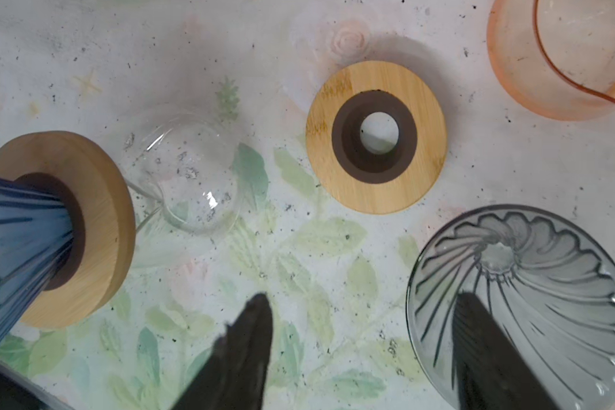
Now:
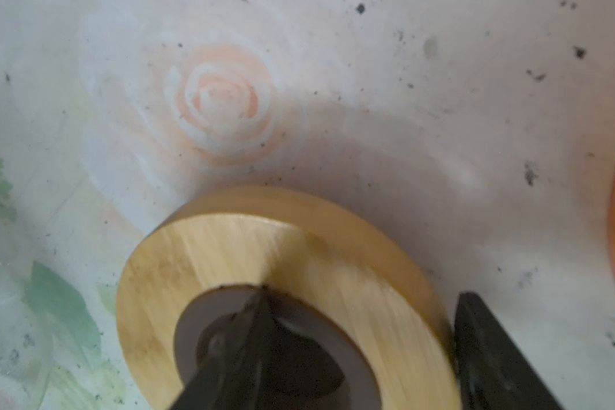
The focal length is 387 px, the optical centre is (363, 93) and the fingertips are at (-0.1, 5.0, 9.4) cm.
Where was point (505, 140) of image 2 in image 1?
[455, 40]
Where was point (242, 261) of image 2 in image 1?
[372, 78]
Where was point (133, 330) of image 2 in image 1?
[314, 120]
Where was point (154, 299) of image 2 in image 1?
[330, 102]
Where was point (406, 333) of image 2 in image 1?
[427, 90]
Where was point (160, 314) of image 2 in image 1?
[330, 109]
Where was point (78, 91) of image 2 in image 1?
[286, 47]
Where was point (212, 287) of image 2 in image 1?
[357, 93]
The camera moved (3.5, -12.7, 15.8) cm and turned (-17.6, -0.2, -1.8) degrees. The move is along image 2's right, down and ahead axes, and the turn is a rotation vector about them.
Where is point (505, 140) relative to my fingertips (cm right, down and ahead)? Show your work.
Match in image 1: (455, 40)
Lens distortion: small
Without the rotation = (455, 40) rotated by (17.6, 0.2, 1.8) degrees = (469, -87)
Disparity in y = -87 − 140 = -227 px
Pixels from centre = -87 − 93 = -180 px
Depth = (focal length × move down − pixels from centre × move ahead) ÷ disparity = (387 × (-12.7) − (-180) × 15.8) ÷ (-227) = (-4914.9 − (-2844)) ÷ (-227) = -2070.9 ÷ (-227) = 9.1 cm
Right of the camera = (x − centre x) × depth ÷ focal length = (505 − 363) × 9.1 ÷ 387 = 3.3 cm
Down from the camera = (y − centre y) × depth ÷ focal length = (140 − 93) × 9.1 ÷ 387 = 1.1 cm
From the fingertips = (right, down, depth) − fingertips = (3.3, 1.1, 9.1) − (-0.1, 5.0, 9.4) = (3.4, -3.9, -0.3) cm
If I closed now, would that point be between the fingertips? no
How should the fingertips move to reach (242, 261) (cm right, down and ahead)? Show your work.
Match in image 1: (372, 78)
Lens distortion: small
Without the rotation = (372, 78) rotated by (17.6, 0.2, 1.8) degrees = (376, -46)
Disparity in y = -46 − 261 = -307 px
Pixels from centre = -46 − 93 = -139 px
Depth = (focal length × move down − pixels from centre × move ahead) ÷ disparity = (387 × (-12.7) − (-139) × 15.8) ÷ (-307) = (-4914.9 − (-2196.2)) ÷ (-307) = -2718.7 ÷ (-307) = 8.9 cm
Right of the camera ≈ -2.8 cm
Down from the camera ≈ 3.6 cm
From the fingertips = (right, down, depth) − fingertips = (-2.8, 3.6, 8.9) − (-0.1, 5.0, 9.4) = (-2.7, -1.4, -0.5) cm
If I closed now, would that point be between the fingertips? maybe
